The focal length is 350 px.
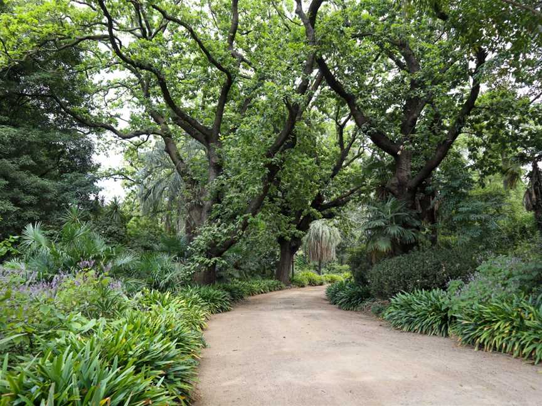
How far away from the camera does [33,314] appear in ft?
12.1

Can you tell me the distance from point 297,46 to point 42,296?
356 inches

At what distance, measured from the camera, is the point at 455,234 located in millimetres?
12758

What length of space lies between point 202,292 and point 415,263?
20.5ft

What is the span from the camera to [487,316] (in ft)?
19.2

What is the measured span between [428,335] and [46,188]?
14034mm

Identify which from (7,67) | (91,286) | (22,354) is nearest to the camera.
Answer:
(22,354)

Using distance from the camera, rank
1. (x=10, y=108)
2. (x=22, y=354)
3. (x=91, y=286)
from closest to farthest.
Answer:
(x=22, y=354) → (x=91, y=286) → (x=10, y=108)

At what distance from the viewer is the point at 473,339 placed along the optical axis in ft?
19.7

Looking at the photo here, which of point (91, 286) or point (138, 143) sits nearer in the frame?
point (91, 286)

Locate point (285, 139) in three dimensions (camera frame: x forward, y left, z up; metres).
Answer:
(11.99, -0.51, 2.21)

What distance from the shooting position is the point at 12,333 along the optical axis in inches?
124

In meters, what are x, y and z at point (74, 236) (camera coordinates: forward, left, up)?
(9.17, 5.22, -0.89)

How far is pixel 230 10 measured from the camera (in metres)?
12.8

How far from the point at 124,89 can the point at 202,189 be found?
5.82m

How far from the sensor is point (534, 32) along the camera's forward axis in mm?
6578

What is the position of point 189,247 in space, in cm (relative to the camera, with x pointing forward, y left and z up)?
(1188, 280, -152)

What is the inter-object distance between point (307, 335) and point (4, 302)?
17.0ft

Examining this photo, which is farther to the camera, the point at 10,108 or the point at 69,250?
the point at 10,108

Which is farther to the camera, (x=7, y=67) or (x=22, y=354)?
(x=7, y=67)

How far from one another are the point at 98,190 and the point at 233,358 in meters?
12.4

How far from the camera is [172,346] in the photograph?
421 cm

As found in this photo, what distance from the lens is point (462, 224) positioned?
10375mm
